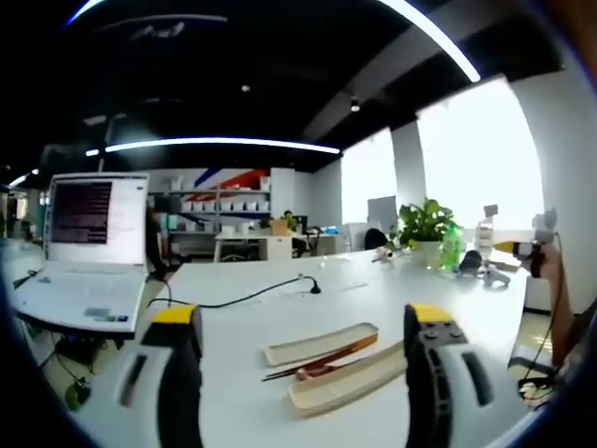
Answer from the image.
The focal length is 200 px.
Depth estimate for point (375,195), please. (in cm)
353.2 cm
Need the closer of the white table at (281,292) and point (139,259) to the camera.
point (139,259)
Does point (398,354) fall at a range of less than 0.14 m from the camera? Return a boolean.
false
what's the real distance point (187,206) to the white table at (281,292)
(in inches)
191.7 in
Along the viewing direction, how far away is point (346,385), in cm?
20.4 cm
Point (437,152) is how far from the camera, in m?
2.195 m
